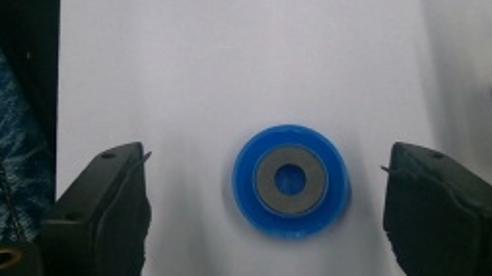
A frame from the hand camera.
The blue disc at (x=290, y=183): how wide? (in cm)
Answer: 3 centimeters wide.
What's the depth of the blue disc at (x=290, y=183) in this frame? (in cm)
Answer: 11 centimeters, roughly.
